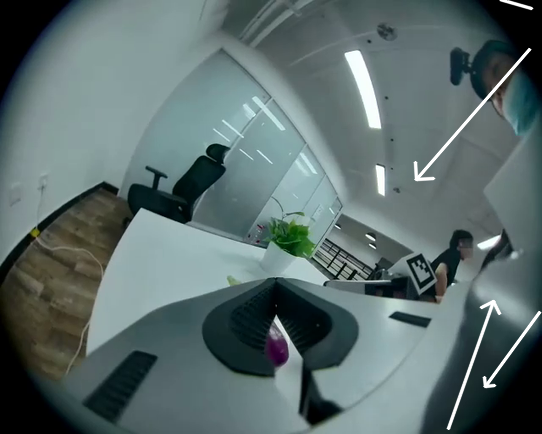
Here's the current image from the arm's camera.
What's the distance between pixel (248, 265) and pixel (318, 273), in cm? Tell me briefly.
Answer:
As the crow flies, pixel (248, 265) to pixel (318, 273) is 50.2 cm.
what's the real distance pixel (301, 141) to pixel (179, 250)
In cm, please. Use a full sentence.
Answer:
Pixel (179, 250) lies at a distance from pixel (301, 141) of about 263.1 cm.
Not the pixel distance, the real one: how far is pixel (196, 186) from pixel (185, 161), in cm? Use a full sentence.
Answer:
Pixel (185, 161) lies at a distance from pixel (196, 186) of about 73.0 cm.
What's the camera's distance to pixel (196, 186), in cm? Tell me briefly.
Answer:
From the lens, pixel (196, 186) is about 108.1 cm away.
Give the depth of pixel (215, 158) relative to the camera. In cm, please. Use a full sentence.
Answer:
The estimated depth of pixel (215, 158) from the camera is 113.1 cm.
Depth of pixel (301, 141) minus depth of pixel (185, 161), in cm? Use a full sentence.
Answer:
Seen from the camera, pixel (301, 141) lies further off than pixel (185, 161) by about 81.8 cm.
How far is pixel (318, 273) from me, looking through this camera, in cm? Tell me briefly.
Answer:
The photo places pixel (318, 273) at a depth of 68.9 cm.
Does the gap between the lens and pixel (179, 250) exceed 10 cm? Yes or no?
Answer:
Yes.
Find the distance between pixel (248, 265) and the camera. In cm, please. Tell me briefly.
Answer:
Pixel (248, 265) sits 36.9 cm from the camera.
